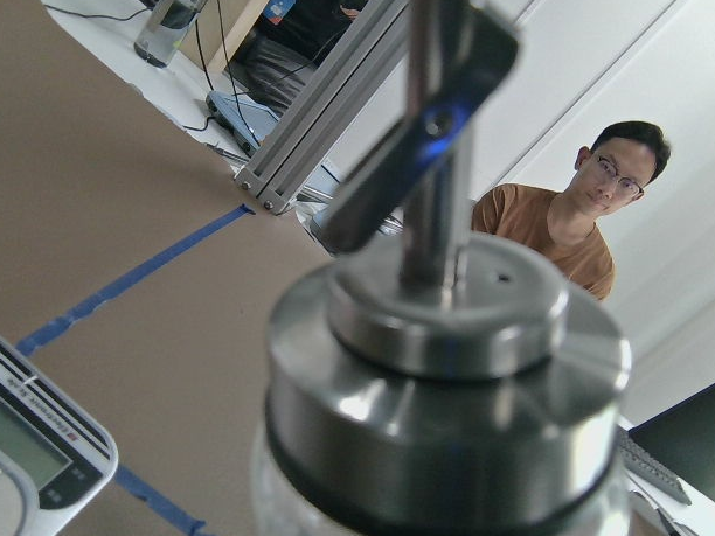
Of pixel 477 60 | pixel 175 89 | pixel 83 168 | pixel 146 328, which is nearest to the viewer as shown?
pixel 477 60

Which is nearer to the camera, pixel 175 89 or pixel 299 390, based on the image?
pixel 299 390

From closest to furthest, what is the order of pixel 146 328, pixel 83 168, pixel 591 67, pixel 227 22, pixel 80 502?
pixel 80 502 < pixel 146 328 < pixel 83 168 < pixel 227 22 < pixel 591 67

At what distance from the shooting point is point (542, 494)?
119 mm

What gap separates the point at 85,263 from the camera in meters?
0.370

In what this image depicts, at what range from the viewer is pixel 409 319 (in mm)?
125

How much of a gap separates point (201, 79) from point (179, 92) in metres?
0.156

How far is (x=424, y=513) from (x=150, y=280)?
1.089ft

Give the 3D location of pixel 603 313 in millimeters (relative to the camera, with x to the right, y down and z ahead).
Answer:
(70, 13, 153)

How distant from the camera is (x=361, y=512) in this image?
4.72 inches

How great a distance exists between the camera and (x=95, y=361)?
12.35 inches

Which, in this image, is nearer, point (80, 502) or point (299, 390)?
point (299, 390)

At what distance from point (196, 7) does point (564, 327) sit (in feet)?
3.392

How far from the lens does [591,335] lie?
14.3 cm

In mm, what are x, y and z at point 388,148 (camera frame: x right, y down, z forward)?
(7, -27, 123)

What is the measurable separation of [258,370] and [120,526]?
157 mm

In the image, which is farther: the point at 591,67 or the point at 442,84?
the point at 591,67

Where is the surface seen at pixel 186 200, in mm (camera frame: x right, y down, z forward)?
(-165, -66, 523)

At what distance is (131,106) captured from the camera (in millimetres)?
609

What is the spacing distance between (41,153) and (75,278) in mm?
147

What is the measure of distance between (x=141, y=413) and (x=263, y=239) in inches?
10.97

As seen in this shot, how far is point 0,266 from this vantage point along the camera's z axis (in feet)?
1.060

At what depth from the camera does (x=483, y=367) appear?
12.3 cm
